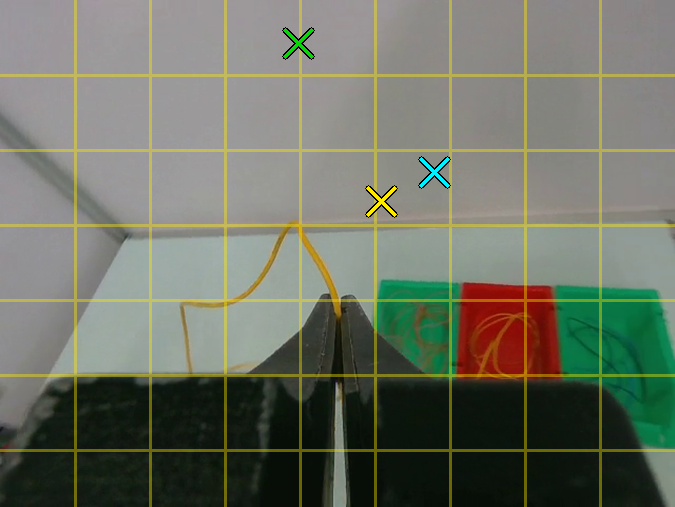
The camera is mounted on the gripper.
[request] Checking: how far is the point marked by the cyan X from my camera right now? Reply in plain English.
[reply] Its depth is about 69.7 centimetres.
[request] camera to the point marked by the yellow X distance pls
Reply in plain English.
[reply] 77.9 centimetres, roughly.
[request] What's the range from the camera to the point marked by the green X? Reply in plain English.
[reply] 55.0 centimetres, roughly.
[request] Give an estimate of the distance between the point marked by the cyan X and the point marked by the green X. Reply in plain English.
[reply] I'd say 29.6 centimetres.
